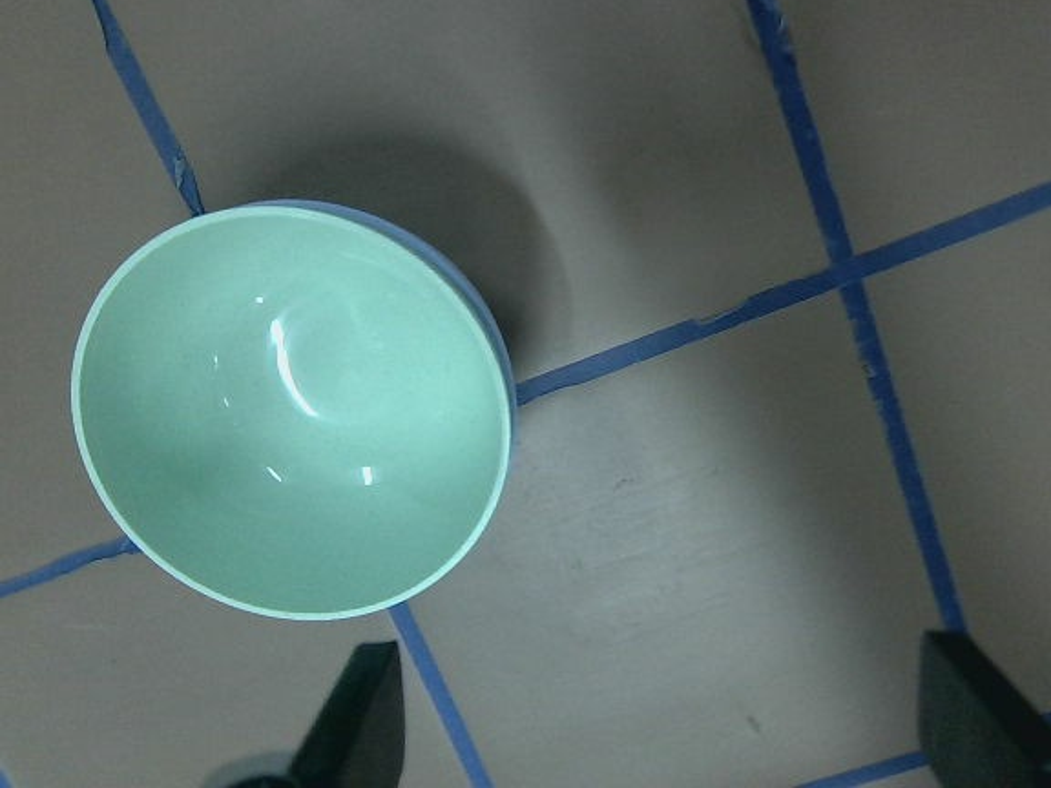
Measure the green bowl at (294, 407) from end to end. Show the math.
Real span ≈ 15.1 cm
Opposite edges: (72, 410), (515, 410)
Span in pixels = 515 - 72 = 443 px
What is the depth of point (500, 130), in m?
0.340
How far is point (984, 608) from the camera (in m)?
0.386
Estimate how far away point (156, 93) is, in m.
0.342
